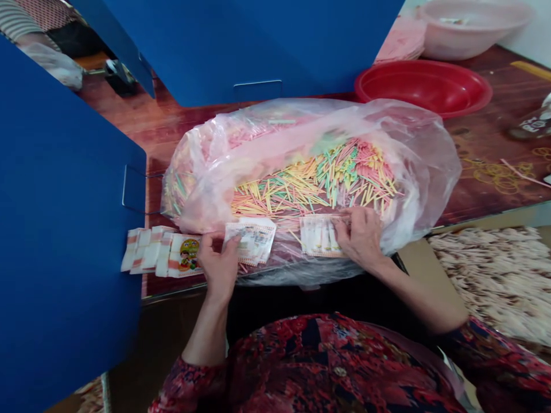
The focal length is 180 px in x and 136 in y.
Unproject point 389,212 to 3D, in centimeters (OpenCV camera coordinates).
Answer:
(25.2, 1.6, 41.0)

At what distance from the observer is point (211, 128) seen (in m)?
0.419

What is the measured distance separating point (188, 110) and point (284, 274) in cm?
73.8

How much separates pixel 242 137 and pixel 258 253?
0.333 m

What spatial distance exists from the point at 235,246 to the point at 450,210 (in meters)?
0.478

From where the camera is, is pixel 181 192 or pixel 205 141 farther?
pixel 205 141

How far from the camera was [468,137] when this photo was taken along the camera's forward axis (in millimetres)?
515

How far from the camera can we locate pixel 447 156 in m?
0.354

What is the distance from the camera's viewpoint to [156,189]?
1.539 feet

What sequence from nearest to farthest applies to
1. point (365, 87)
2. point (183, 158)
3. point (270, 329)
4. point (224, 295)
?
point (224, 295)
point (270, 329)
point (183, 158)
point (365, 87)

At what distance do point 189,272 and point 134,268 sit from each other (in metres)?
0.096

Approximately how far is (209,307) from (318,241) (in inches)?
9.15

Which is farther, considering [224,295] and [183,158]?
[183,158]

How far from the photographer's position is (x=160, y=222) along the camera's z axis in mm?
418

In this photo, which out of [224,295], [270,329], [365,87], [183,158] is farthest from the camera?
[365,87]

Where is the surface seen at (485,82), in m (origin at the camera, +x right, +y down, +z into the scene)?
(0.494, -0.390, 0.444)

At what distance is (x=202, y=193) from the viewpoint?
12.28 inches

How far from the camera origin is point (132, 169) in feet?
1.386

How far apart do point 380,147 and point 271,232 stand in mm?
365

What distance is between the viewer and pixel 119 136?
405 mm

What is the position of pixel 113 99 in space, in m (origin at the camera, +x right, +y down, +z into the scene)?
(-0.611, -0.535, 0.639)

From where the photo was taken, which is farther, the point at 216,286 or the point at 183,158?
the point at 183,158

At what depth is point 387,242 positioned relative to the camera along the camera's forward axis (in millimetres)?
376
